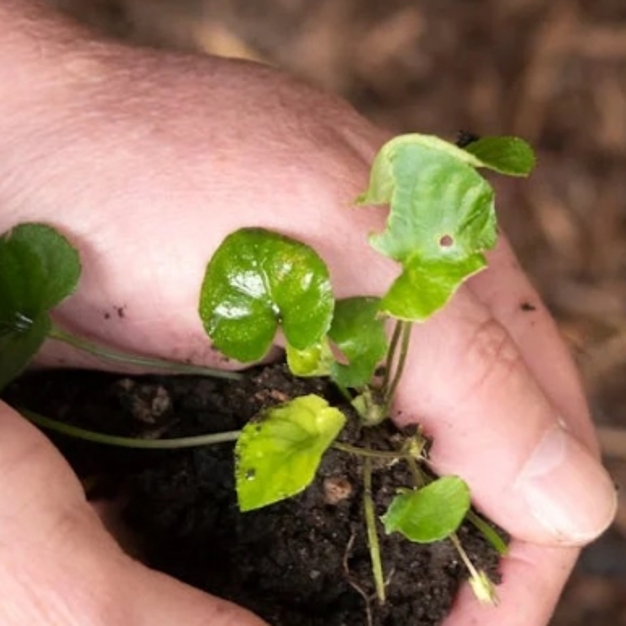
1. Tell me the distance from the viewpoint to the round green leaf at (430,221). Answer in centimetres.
Somewhere near 37.3 centimeters.
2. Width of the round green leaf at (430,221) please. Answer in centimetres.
I'd estimate 2.3 centimeters.
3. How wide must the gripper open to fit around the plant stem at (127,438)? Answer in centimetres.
0.2 centimeters, roughly.
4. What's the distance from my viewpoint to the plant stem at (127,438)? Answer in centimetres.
41.1 centimeters from the camera.
